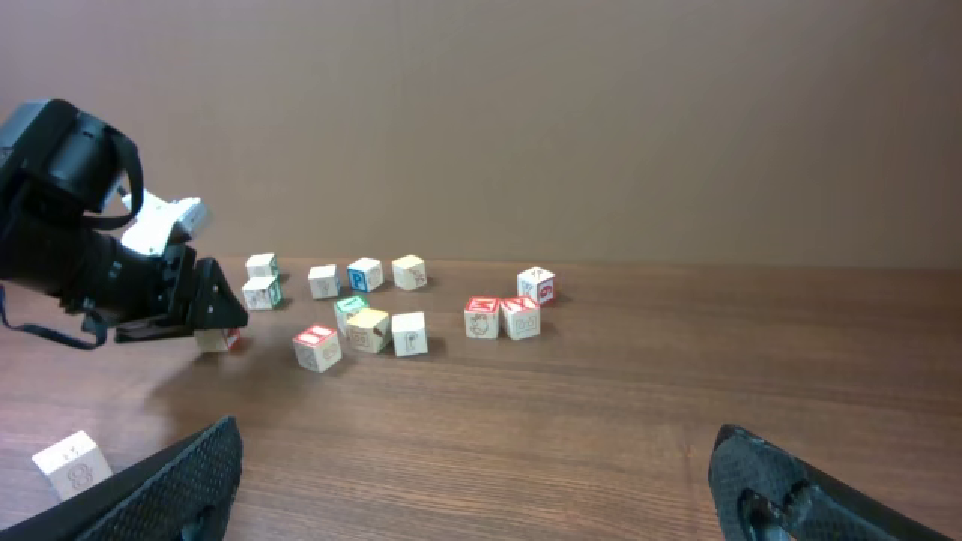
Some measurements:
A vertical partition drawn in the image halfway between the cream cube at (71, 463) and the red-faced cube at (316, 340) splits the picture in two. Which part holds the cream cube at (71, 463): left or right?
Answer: left
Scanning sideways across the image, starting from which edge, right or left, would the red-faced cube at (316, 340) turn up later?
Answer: right
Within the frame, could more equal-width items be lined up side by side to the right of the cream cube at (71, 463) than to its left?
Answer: yes
